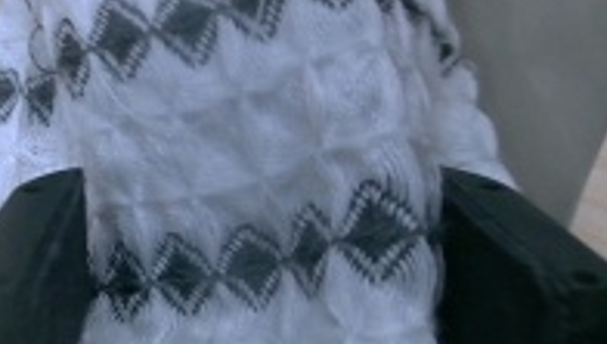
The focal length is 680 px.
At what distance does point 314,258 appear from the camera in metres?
0.084

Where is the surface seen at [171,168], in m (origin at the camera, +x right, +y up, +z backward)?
(-0.017, 0.000, -0.086)

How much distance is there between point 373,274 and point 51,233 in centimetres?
3.9

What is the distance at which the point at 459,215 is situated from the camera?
0.291 feet

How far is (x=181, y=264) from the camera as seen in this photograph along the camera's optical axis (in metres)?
0.085

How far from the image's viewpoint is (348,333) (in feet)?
0.268

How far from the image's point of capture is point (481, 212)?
8.8 centimetres

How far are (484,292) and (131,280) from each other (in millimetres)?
44

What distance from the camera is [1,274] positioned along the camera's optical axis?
0.067 meters

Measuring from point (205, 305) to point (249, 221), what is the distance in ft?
0.039

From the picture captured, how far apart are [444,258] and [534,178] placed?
3.5 centimetres

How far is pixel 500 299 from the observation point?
0.082 metres

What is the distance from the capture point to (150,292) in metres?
0.085

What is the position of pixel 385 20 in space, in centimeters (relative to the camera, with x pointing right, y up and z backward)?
(1.0, 2.0, -9.2)

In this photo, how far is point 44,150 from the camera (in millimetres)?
97

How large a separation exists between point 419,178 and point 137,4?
0.043 m

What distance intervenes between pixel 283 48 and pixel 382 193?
0.073 ft

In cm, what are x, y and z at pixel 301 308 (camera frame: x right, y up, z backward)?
(-0.1, -1.7, -8.4)
